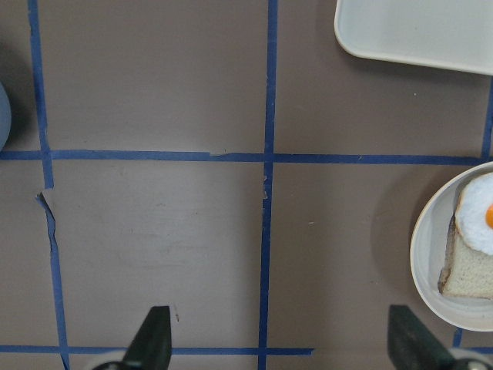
Question: So is the fried egg left of the fingers, or right of them?
Answer: Right.

Question: The fried egg — depth?
Answer: 37.9cm.

Question: In the tool frame, where vertically is the fried egg compared with the gripper's line of pointing?
Answer: Up 0.9cm.

